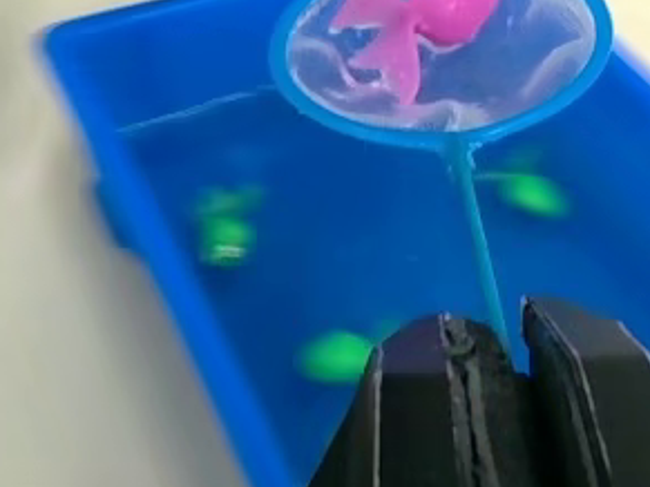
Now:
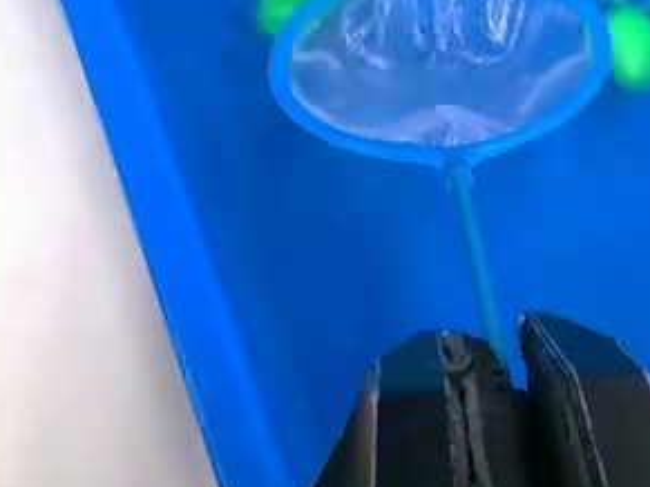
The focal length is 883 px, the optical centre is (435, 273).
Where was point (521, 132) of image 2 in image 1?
moved
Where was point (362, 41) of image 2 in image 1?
hidden
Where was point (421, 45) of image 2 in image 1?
hidden
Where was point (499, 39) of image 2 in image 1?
hidden
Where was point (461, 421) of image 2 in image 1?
on the gripper
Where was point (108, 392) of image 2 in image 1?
out of view
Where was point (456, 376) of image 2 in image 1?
on the gripper
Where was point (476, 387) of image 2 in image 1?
on the gripper
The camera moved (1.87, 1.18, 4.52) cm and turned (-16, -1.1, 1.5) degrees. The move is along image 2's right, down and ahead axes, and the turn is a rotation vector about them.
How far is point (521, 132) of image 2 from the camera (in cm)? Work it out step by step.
Same point in image 1: it moved, so can't triangulate
Estimated depth ≈ 18.8 cm
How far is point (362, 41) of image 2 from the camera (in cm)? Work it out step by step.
Same point in image 1: hidden, so can't triangulate
Estimated depth ≈ 19.7 cm
